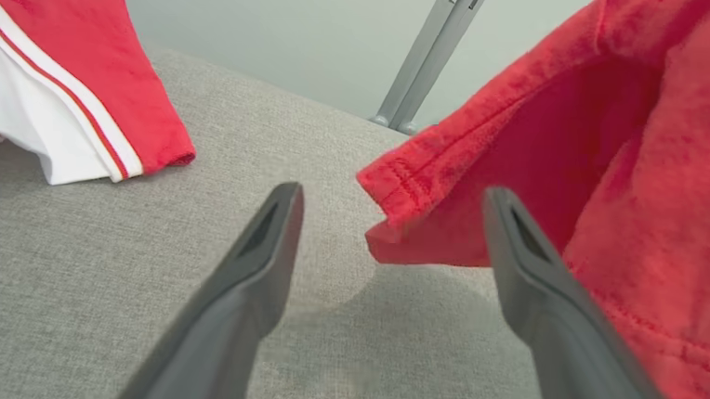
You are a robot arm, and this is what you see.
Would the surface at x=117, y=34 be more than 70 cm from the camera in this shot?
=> no
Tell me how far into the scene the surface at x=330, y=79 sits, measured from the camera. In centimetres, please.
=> 72.9
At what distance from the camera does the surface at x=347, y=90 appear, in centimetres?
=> 74.7
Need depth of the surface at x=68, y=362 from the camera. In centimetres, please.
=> 16.9
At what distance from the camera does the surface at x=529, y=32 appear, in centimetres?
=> 75.6
